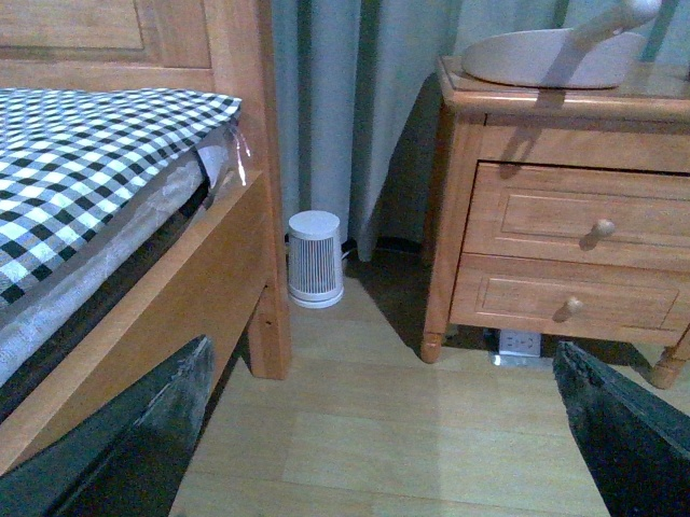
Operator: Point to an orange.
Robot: I'd need a view that shows the orange, and this one doesn't.
Operator: what's the real distance the spot at 612,80 to the spot at 185,394
[millimeters]
Robot: The distance is about 663 mm.
Operator: Distance from the checked cover at 87,162 to the spot at 44,239 (millimeters)?
Robot: It's about 79 mm.
